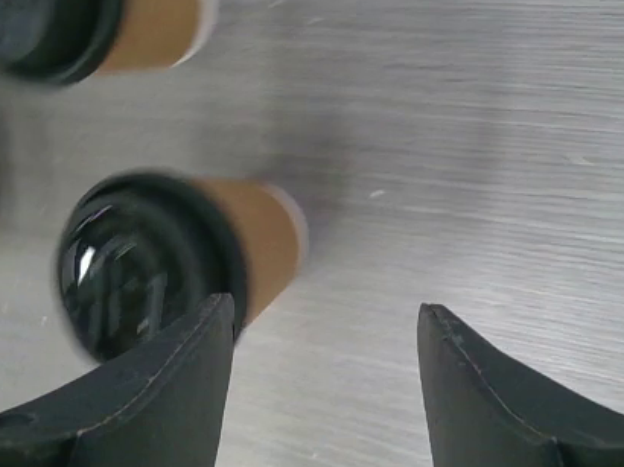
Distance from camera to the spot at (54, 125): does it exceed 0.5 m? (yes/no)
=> No
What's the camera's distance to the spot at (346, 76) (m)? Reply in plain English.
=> In camera coordinates, the spot at (346, 76) has a depth of 0.296 m.
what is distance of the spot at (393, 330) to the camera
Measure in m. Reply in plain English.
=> The camera's distance to the spot at (393, 330) comes out to 0.310 m.
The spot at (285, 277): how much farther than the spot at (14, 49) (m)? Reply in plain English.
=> Measured from the camera, the spot at (285, 277) sits behind the spot at (14, 49) by 0.053 m.
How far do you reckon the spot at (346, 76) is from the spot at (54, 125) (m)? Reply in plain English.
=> The actual distance between the spot at (346, 76) and the spot at (54, 125) is close to 0.192 m.
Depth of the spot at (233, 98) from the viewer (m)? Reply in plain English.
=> In this image, the depth of the spot at (233, 98) is roughly 0.322 m.
